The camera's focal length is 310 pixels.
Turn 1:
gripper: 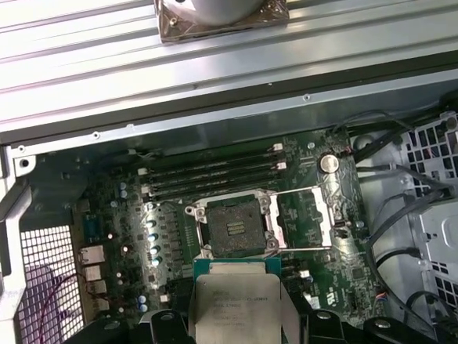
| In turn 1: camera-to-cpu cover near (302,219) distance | 34.2 centimeters |
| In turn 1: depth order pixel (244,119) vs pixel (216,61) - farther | pixel (216,61) |
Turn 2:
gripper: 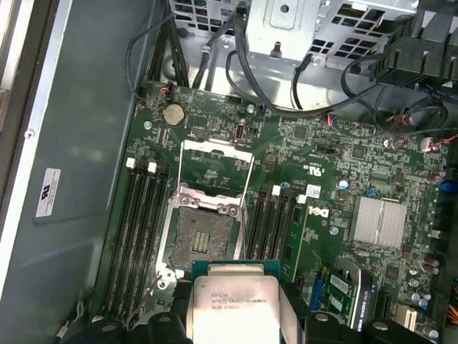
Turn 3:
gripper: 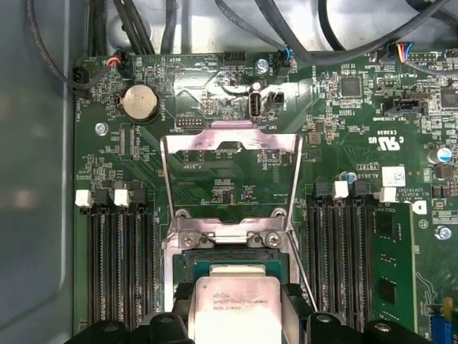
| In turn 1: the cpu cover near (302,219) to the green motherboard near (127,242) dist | 19.4 centimeters |
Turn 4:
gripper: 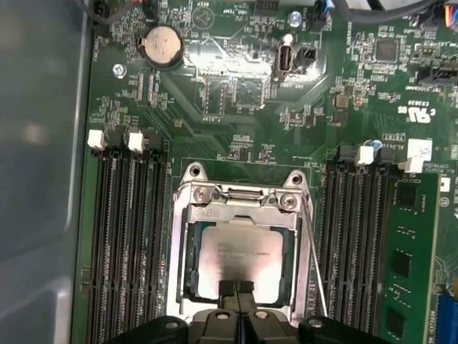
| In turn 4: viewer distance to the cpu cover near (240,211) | 16.4 centimeters |
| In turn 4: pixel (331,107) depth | 17.2 centimeters |
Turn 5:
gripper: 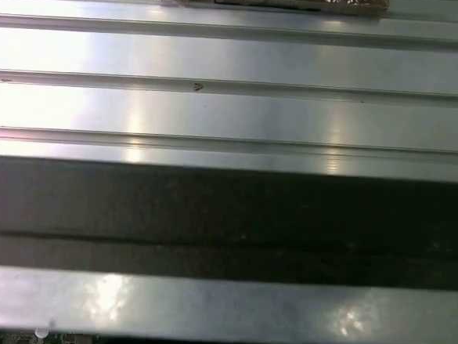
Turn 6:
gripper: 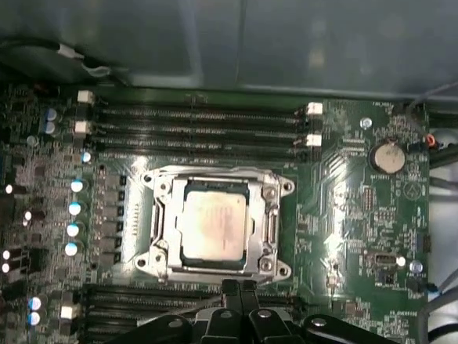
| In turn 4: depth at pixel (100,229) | 16.7 centimeters |
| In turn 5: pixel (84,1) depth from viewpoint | 21.5 centimeters |
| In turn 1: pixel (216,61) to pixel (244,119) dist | 16.6 centimeters |
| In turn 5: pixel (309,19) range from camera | 22.1 centimeters |
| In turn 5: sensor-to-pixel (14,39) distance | 21.0 centimeters |
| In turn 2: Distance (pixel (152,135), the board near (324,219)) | 18.2 centimeters |
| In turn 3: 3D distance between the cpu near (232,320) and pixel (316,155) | 10.0 centimeters |
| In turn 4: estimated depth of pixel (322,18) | 16.1 centimeters |
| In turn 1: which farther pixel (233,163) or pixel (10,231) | pixel (233,163) |
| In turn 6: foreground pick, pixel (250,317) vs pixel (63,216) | pixel (250,317) |
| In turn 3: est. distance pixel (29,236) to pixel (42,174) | 3.1 centimeters |
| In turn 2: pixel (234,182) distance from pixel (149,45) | 16.0 centimeters |
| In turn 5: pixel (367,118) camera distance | 21.7 centimeters |
